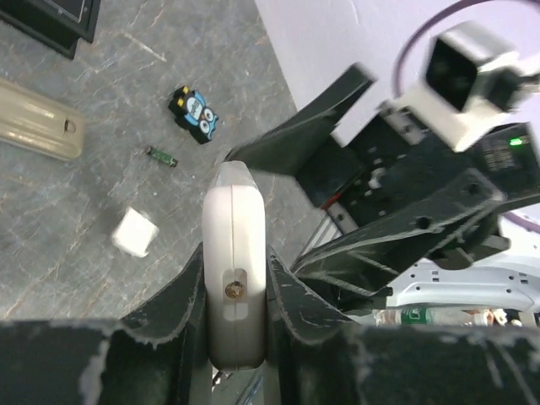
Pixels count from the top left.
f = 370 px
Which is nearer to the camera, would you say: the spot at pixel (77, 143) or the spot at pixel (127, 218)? Looks like the spot at pixel (77, 143).
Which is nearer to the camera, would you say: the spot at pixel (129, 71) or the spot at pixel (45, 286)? Looks like the spot at pixel (45, 286).
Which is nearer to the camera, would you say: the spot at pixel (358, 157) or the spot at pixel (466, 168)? Looks like the spot at pixel (466, 168).
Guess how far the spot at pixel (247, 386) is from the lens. Looks like 464mm.
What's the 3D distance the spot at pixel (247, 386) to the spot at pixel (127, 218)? Around 266mm, point to point.
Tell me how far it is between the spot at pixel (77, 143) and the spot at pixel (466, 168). roughly 309mm
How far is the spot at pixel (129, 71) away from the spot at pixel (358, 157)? Best guess: 288mm.
